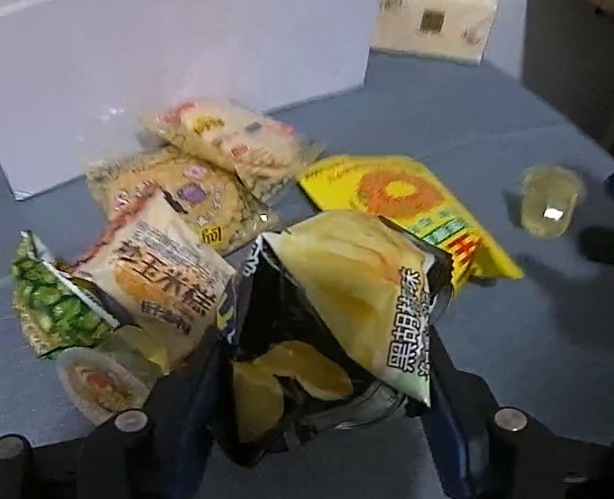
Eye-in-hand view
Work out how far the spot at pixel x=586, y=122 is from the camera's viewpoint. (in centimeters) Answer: 99.8cm
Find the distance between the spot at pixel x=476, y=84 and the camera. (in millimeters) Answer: 384mm
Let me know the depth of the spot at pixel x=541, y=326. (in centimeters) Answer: 20.9cm
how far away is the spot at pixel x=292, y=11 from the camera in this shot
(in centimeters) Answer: 25.7cm
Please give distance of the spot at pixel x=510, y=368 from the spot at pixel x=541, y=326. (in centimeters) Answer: 3.6cm
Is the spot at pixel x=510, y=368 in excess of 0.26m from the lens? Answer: no
